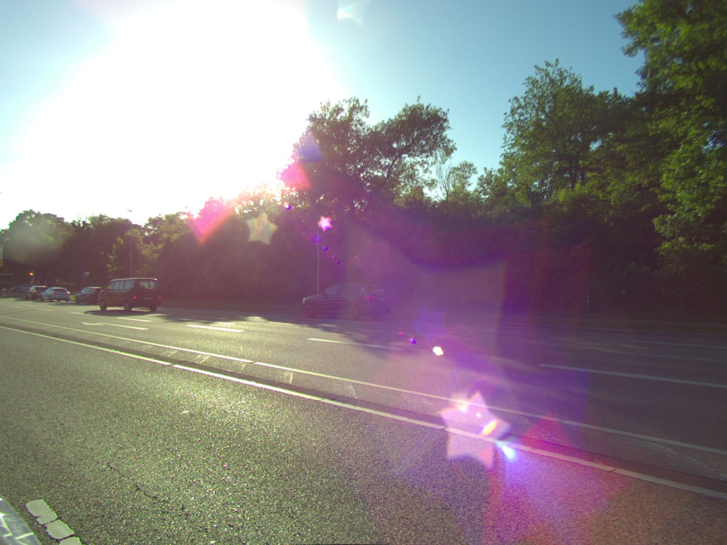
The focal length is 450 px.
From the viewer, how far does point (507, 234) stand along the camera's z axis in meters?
26.5

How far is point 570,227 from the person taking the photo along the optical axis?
28.2 metres

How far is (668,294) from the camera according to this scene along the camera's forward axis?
22.4 m

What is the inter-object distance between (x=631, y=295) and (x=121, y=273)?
199 feet

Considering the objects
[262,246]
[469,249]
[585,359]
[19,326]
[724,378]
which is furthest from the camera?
[262,246]

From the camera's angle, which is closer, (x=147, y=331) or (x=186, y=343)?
(x=186, y=343)

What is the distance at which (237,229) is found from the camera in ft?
161

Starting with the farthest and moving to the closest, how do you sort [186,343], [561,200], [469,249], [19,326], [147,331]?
[561,200] → [469,249] → [19,326] → [147,331] → [186,343]

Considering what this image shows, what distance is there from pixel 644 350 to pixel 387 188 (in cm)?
3161

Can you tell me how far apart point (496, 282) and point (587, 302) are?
4.61m

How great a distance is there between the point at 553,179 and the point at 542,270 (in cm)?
2003

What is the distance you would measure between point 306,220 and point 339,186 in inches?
377

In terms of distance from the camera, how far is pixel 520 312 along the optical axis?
24.2 m

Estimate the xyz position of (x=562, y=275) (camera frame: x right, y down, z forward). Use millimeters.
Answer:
(10012, 134, 23267)

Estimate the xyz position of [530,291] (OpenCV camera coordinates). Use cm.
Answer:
(862, 98, 2388)

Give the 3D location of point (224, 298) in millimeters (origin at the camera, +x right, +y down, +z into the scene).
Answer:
(-12772, 2327, 40978)

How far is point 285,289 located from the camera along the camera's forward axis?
1420 inches

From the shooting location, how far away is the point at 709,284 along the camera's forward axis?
62.1ft

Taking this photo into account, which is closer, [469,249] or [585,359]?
[585,359]

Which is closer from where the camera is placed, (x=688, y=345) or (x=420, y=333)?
(x=688, y=345)

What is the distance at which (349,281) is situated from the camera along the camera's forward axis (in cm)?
3170

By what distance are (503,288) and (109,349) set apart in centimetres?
2034

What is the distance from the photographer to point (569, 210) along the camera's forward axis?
30.1m
